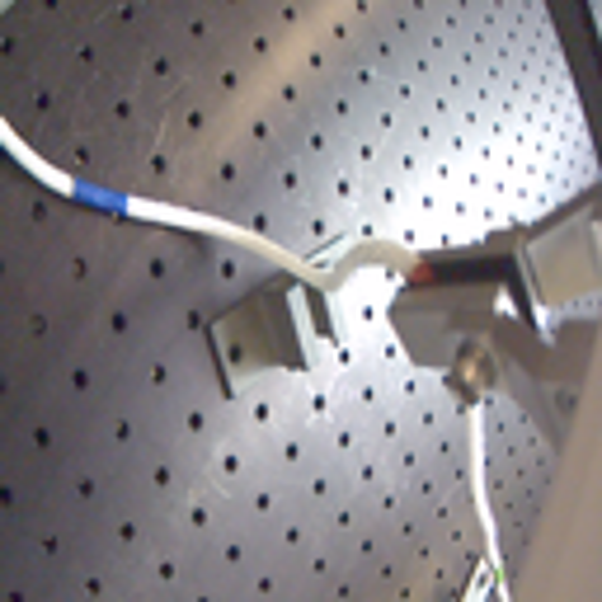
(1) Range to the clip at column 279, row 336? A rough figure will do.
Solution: 23 centimetres
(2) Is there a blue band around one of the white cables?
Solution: Yes, one white cable has a blue band around it.
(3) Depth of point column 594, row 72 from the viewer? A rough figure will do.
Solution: 210 centimetres
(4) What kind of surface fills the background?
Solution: A metal panel with rows of holes
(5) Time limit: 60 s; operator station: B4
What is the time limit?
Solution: The time limit is 60 s.
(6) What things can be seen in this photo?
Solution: There are white cables, a grey bracket-like piece, a grey device with a round metal fitting, and a perforated metal panel.
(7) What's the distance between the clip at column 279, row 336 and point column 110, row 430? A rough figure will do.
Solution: 9 centimetres
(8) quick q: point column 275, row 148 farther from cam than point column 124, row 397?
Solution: yes
